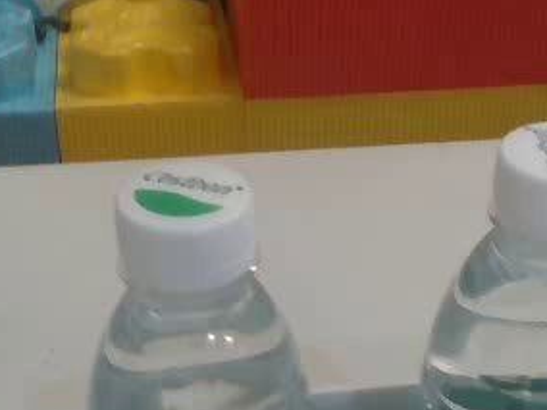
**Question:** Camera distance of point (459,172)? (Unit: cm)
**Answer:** The estimated depth of point (459,172) from the camera is 65 centimeters.

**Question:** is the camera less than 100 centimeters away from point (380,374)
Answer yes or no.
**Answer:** Yes.

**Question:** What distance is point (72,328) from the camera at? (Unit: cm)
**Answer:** The camera sees point (72,328) at a depth of 53 centimeters.

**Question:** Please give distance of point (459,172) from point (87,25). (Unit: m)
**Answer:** Measured point to point, point (459,172) and point (87,25) are 0.43 meters apart.

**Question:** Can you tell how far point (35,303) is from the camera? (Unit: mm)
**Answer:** The estimated depth of point (35,303) from the camera is 545 millimeters.

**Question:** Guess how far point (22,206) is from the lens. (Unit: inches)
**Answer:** Looking through the camera, point (22,206) is about 24 inches away.

